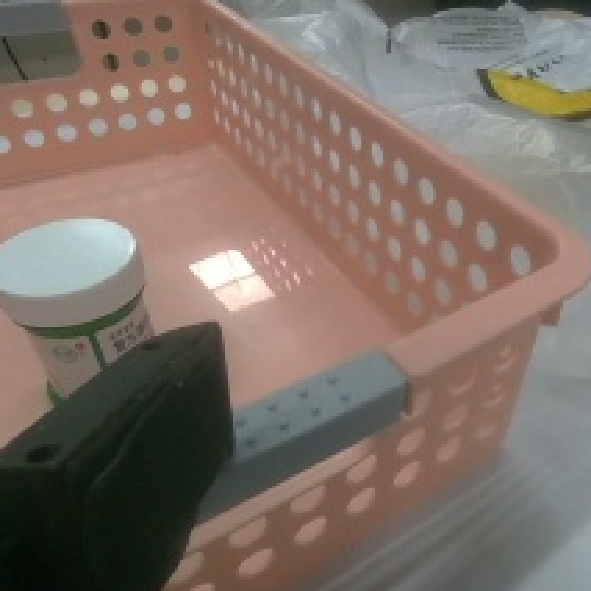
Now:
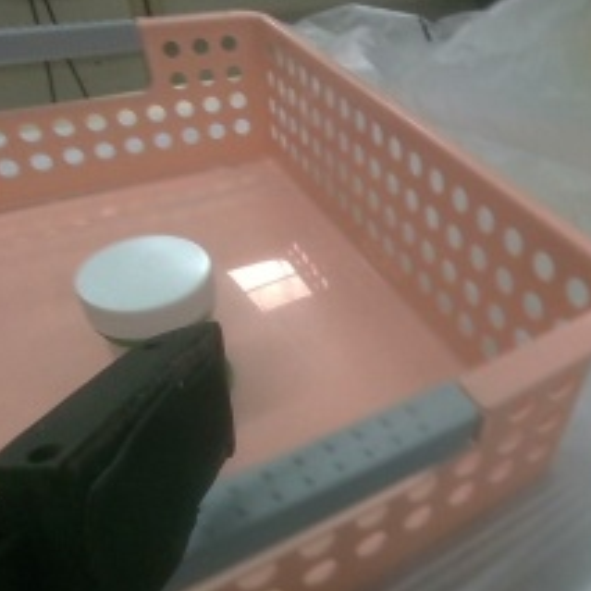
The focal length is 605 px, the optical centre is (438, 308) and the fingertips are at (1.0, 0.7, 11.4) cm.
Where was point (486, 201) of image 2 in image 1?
[426, 171]
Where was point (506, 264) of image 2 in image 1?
[449, 237]
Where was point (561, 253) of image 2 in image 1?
[502, 220]
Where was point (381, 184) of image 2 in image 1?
[324, 163]
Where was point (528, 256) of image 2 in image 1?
[470, 226]
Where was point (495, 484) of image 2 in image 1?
[444, 463]
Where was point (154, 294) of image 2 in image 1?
[74, 278]
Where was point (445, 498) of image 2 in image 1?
[389, 479]
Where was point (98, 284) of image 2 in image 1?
[12, 271]
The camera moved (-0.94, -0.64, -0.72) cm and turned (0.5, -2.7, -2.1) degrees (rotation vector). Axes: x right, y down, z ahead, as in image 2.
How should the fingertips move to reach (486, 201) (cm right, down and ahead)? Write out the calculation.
In image 1: (426, 171)
Lens distortion: small
With the camera's turn undone = (426, 171) rotated by (-0.5, 2.7, 2.1) degrees = (459, 177)
Shift in x = 459 - 486 = -27 px
Pixels from centre = 459 - 438 = 21 px
Depth = (focal length × move right - pixels from centre × move ahead) / shift = (605 × (-0.94) - 21 × (-0.72)) / (-27) = (-568.7 - (-15.12)) / (-27) = -553.58 / (-27) = 20.5 cm
Right of the camera = (x - centre x) × depth / focal length = (486 - 438) × 20.5 / 605 = 1.6 cm
Down from the camera = (y - centre y) × depth / focal length = (201 - 308) × 20.5 / 605 = -3.6 cm
From the fingertips = (right, down, depth) - fingertips = (1.6, -3.6, 20.5) - (1.0, 0.7, 11.4) = (0.6, -4.3, 9.1) cm
Between the fingers? no
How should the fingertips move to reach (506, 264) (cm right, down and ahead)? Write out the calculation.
In image 1: (449, 237)
Lens distortion: small
With the camera's turn undone = (449, 237) rotated by (-0.5, 2.7, 2.1) degrees = (480, 243)
Shift in x = 480 - 506 = -26 px
Pixels from centre = 480 - 438 = 42 px
Depth = (focal length × move right - pixels from centre × move ahead) / shift = (605 × (-0.94) - 42 × (-0.72)) / (-26) = (-568.7 - (-30.24)) / (-26) = -538.46 / (-26) = 20.7 cm
Right of the camera = (x - centre x) × depth / focal length = (506 - 438) × 20.7 / 605 = 2.3 cm
Down from the camera = (y - centre y) × depth / focal length = (264 - 308) × 20.7 / 605 = -1.5 cm
From the fingertips = (right, down, depth) - fingertips = (2.3, -1.5, 20.7) - (1.0, 0.7, 11.4) = (1.3, -2.2, 9.3) cm
Between the fingers? no
